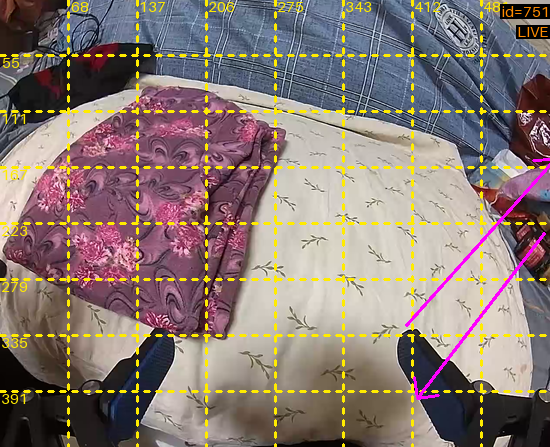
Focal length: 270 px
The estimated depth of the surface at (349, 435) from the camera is 5.8 inches.
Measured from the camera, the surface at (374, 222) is 10.1 inches away.
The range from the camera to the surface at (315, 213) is 9.9 inches.
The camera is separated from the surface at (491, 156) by 17.4 inches.
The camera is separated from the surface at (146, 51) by 17.0 inches.
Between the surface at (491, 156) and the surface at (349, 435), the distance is 23.9 inches.
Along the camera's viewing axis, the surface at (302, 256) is 8.5 inches out.
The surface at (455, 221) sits 11.3 inches from the camera.
